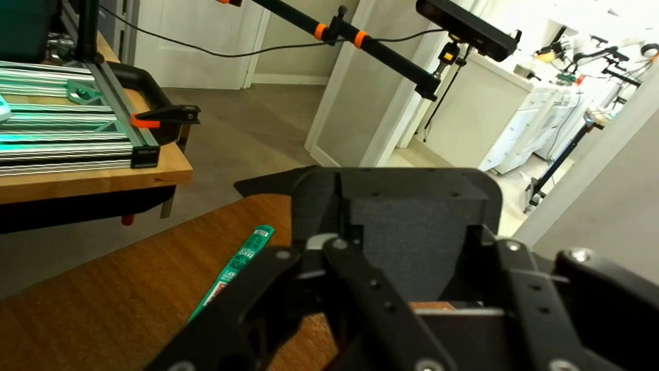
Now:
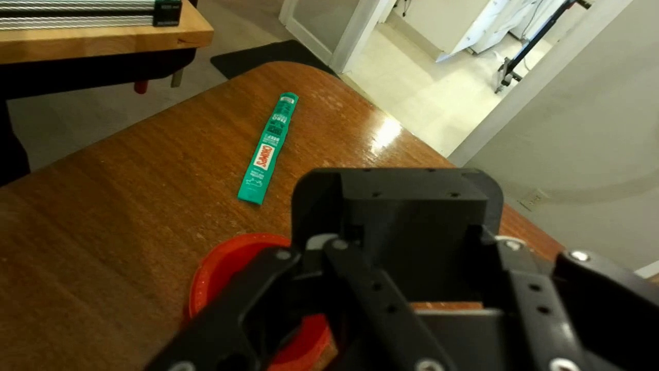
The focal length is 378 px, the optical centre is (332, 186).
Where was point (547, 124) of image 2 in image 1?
[576, 248]
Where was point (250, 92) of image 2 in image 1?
[225, 225]
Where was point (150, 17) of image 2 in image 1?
[128, 161]
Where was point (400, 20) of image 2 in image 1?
[421, 145]
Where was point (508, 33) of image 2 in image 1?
[533, 154]
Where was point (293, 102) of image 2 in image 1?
[267, 235]
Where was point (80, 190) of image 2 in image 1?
[1, 336]
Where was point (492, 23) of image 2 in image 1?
[513, 147]
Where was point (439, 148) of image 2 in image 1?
hidden
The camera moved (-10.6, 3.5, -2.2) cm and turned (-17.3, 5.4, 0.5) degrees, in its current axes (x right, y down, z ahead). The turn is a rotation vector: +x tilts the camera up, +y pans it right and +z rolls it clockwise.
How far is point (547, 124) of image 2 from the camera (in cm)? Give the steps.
Same point in image 1: (576, 248)
Lens distortion: small
Without the rotation = (576, 248) rotated by (17.3, -5.4, -0.5) degrees = (528, 131)
Shift in x = 528 - 547 = -19 px
Pixels from centre = 528 - 332 = 196 px
Depth = (focal length * move right - pixels from centre * move ahead) / shift = (378 * (-10.6) - 196 * (-2.2)) / (-19) = (-4006.8 - (-431.2)) / (-19) = -3575.6 / (-19) = 188.2 cm
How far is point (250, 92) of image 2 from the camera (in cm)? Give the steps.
Same point in image 1: (225, 225)
Lens distortion: small
Without the rotation = (225, 225) rotated by (17.3, -5.4, -0.5) degrees = (183, 110)
Shift in x = 183 - 250 = -67 px
Pixels from centre = 183 - 332 = -149 px
Depth = (focal length * move right - pixels from centre * move ahead) / shift = (378 * (-10.6) - (-149) * (-2.2)) / (-67) = (-4006.8 - 327.8) / (-67) = -4334.6 / (-67) = 64.7 cm
